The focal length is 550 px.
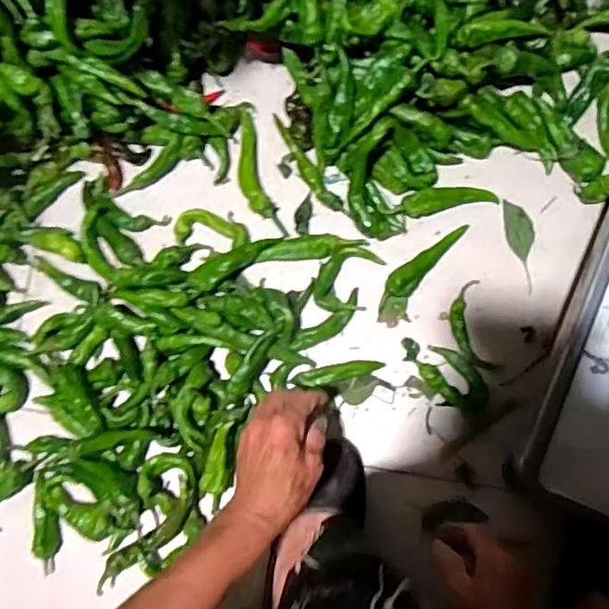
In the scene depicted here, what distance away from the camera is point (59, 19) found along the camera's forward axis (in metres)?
0.518

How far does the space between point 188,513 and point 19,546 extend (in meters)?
0.202

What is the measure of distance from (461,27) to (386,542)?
0.543 m

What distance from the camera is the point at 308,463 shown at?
1.519ft

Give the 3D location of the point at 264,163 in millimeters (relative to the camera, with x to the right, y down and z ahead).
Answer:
(-46, -163, 644)

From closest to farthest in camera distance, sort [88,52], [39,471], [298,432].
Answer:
[298,432]
[88,52]
[39,471]

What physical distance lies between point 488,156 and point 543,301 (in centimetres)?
17.0

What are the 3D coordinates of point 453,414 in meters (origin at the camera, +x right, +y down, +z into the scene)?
(0.159, 0.117, 0.586)

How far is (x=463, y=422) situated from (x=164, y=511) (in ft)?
1.094

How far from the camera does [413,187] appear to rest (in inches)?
23.34

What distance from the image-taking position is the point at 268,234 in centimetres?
63.1

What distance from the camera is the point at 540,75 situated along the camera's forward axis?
1.957 ft

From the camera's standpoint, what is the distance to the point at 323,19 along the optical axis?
0.576m

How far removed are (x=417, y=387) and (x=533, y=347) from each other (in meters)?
0.131

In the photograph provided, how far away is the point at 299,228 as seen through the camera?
625mm

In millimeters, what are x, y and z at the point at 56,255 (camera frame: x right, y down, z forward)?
(-286, -56, 636)

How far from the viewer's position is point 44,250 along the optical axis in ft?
2.069

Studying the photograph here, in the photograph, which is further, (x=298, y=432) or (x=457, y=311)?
(x=457, y=311)

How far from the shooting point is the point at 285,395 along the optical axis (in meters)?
0.510

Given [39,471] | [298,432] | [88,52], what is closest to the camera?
[298,432]

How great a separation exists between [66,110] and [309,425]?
426mm

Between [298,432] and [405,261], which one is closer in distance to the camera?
[298,432]

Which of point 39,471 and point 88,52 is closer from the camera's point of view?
point 88,52
